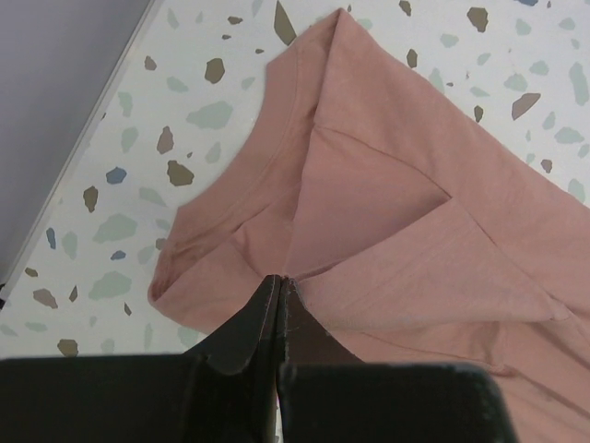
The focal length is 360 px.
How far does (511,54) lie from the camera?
270mm

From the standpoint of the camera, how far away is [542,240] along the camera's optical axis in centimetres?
26.6

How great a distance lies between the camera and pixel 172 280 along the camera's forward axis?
0.889ft

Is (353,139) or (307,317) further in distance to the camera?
(353,139)

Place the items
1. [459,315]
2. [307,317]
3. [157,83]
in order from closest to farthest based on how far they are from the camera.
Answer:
[307,317]
[459,315]
[157,83]

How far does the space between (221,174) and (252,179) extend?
0.076 ft

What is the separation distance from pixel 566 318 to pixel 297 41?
280 millimetres

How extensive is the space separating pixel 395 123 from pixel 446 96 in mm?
49

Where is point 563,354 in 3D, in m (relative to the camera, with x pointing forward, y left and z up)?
(0.276, -0.204, -0.101)

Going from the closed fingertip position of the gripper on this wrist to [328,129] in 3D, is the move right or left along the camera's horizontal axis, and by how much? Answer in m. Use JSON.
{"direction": "right", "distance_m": 0.028}

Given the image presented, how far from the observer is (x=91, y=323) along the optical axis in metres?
0.277

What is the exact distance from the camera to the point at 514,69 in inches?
10.67

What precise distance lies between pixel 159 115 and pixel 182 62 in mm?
44

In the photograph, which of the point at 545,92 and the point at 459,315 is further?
the point at 545,92

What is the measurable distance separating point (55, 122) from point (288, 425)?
0.293 m

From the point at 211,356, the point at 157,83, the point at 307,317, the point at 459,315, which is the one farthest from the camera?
the point at 157,83

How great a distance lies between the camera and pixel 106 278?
10.83 inches

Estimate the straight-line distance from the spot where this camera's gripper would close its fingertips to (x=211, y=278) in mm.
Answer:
123

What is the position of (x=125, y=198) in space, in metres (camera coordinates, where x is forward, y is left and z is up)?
(0.272, 0.133, 0.019)

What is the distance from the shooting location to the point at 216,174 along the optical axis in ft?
0.893

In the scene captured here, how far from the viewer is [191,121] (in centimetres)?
26.9

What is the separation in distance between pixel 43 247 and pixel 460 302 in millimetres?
312

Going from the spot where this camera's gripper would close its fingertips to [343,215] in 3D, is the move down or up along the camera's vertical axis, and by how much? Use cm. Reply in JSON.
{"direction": "up", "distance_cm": 3.1}

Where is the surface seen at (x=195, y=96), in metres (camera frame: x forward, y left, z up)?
(0.268, 0.079, 0.096)

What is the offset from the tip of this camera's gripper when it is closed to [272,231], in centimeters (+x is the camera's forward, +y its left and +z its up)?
(12.6, 1.4, 1.9)

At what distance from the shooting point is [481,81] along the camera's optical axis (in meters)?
0.271

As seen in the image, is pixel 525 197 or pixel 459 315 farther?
pixel 525 197
